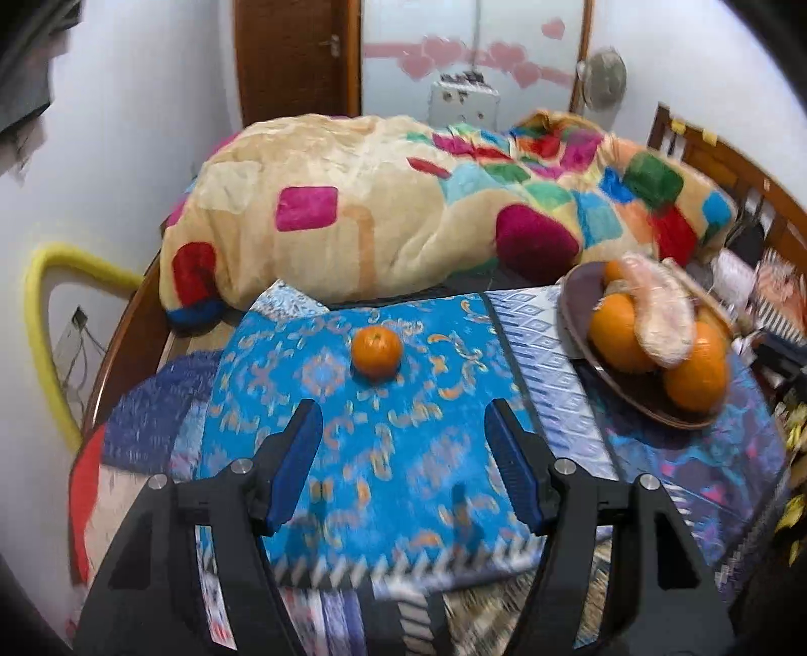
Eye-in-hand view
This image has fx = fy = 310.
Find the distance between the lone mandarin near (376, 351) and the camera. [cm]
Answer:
18.7
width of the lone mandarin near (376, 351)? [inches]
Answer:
1.3
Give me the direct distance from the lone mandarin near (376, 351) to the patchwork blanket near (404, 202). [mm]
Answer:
300
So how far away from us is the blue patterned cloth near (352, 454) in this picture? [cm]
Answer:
16.2
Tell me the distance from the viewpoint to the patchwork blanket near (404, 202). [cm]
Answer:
41.9
